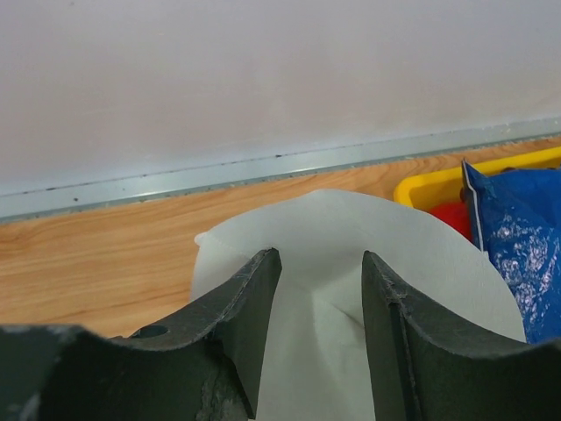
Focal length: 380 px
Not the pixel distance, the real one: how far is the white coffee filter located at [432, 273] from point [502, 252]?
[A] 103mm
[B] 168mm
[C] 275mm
[B]
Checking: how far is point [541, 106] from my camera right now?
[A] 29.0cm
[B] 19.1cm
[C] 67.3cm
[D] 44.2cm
[D]
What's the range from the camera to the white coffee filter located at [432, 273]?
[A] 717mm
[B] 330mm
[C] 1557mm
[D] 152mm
[D]
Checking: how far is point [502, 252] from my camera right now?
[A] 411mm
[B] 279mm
[B]
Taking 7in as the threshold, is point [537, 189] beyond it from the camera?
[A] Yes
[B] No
[A]
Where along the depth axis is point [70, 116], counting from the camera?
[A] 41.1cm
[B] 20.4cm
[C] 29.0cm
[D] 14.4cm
[C]
